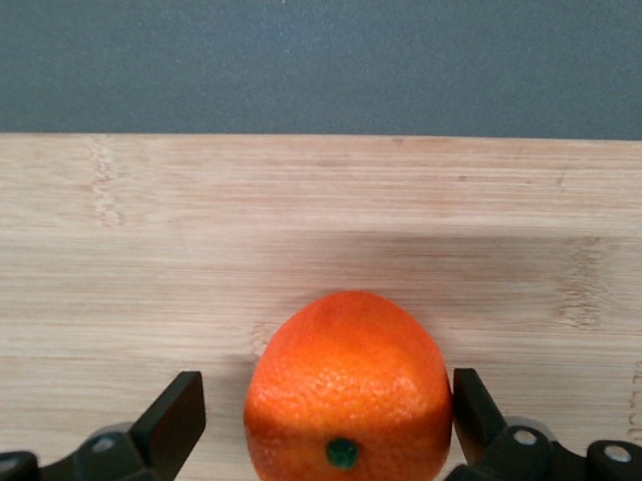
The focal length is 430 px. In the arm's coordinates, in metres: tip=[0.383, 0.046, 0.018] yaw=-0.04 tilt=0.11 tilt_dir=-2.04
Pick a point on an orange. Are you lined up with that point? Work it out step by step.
Orange: pixel (347, 414)
Where the gripper would land: (330, 397)
Offset right in the picture ≈ 0.010 m
Offset up in the picture ≈ 0.021 m, ignoring height (the point only appears below the landing spot because of the viewpoint)
Picture right, in the arm's axes = (cos(yaw), sin(yaw)) = (cos(-0.04), sin(-0.04)) = (0.999, -0.040)
Picture up, in the arm's axes = (-sin(yaw), cos(yaw)) = (0.040, 0.999)
Move = offset right × picture right + offset up × picture up = 0.010 × (0.999, -0.040) + 0.021 × (0.040, 0.999) = (0.011, 0.021) m
New position = tip + move = (0.383, 0.046) + (0.011, 0.021) = (0.394, 0.067) m
Length of the move = √(0.011² + 0.021²) = 0.024 m
Lined up (within 0.02 m)? 0.024 ≥ 0.02, so no
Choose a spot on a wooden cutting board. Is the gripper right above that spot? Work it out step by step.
Wooden cutting board: pixel (158, 253)
Where the gripper would land: (330, 397)
Offset right in the picture ≈ -0.066 m
Offset up in the picture ≈ 0.054 m
Picture right, in the arm's axes = (cos(yaw), sin(yaw)) = (cos(-0.04), sin(-0.04)) = (0.999, -0.040)
Picture up, in the arm's axes = (-sin(yaw), cos(yaw)) = (0.040, 0.999)
Move = offset right × picture right + offset up × picture up = -0.066 × (0.999, -0.040) + 0.054 × (0.040, 0.999) = (-0.064, 0.057) m
New position = tip + move = (0.383, 0.046) + (-0.064, 0.057) = (0.319, 0.103) m
Length of the move = √((-0.064)² + 0.057²) = 0.086 m
Lined up (within 0.02 m)? 0.086 ≥ 0.02, so no
